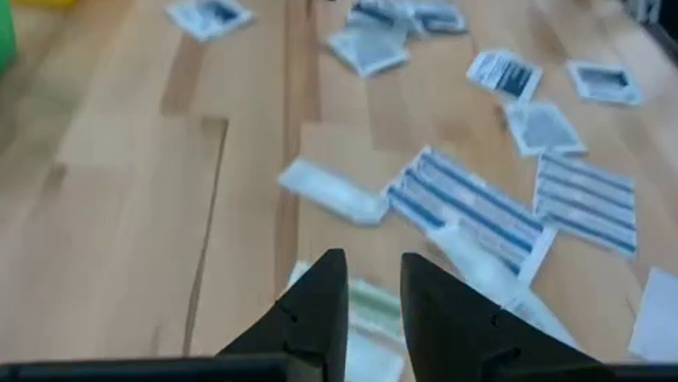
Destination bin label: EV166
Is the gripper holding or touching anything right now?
No, its fingers are open and don't appear to be holding anything.
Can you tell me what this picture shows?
A black two-fingered gripper is above a wooden surface scattered with small, flat packets, mostly white and blue, with one that has a green stripe.
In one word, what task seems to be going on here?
Sorting
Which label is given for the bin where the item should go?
The destination bin label is EV166.
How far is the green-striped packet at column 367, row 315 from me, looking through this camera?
approximately 7.9 inches
